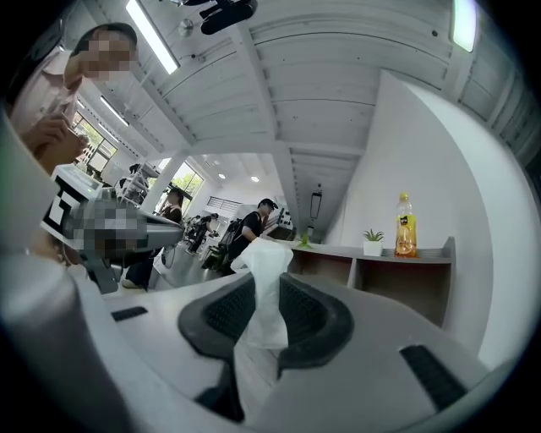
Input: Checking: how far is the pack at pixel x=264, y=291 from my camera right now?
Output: 0.10 m or so.
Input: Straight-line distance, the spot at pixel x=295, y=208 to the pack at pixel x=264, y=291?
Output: It's about 3.49 m.
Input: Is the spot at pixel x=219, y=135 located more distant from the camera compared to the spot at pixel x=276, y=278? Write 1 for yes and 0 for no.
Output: 1
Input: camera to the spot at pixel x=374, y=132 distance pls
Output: The spot at pixel x=374, y=132 sits about 0.96 m away.
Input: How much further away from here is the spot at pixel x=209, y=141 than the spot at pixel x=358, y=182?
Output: About 0.76 m further away.
